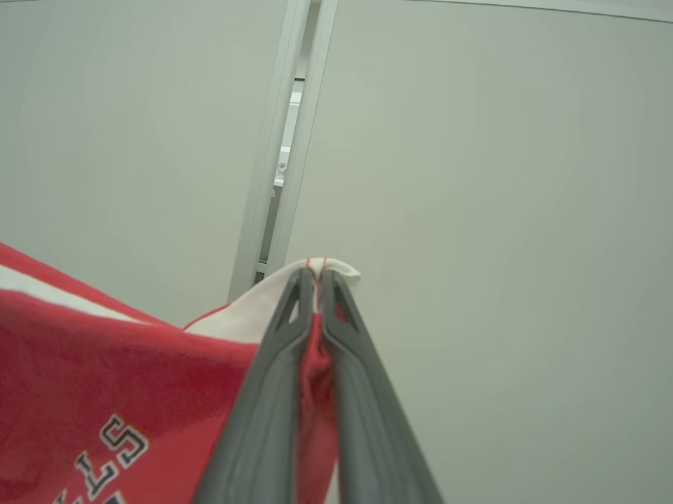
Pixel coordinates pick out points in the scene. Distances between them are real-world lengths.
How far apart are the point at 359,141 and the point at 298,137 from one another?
10.6cm

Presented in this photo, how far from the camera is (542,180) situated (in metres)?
0.549

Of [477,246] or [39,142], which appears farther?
[39,142]

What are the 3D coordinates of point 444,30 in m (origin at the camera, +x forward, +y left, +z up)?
(0.596, -0.182, 0.376)

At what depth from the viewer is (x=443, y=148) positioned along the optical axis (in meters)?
0.573

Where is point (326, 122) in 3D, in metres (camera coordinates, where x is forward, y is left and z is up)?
(0.603, 0.018, 0.227)

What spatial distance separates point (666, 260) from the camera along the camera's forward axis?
0.513 metres

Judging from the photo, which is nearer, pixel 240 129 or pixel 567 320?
pixel 567 320

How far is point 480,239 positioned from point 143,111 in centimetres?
65.1

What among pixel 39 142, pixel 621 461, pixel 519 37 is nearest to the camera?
pixel 621 461

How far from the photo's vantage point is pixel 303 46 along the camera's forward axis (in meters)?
0.625

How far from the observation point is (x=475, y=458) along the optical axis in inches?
20.38

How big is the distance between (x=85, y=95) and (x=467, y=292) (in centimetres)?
81.2

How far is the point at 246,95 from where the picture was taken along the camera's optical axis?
618 mm

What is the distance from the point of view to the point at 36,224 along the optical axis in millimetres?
643

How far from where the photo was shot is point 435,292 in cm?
55.1

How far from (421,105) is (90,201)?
639mm

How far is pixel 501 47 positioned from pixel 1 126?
3.290ft

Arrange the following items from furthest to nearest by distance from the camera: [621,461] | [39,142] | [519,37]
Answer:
[39,142]
[519,37]
[621,461]

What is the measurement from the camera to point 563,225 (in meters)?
0.538

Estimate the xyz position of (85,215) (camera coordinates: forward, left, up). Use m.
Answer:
(0.633, 0.491, 0.071)

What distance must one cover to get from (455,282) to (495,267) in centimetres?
6.2
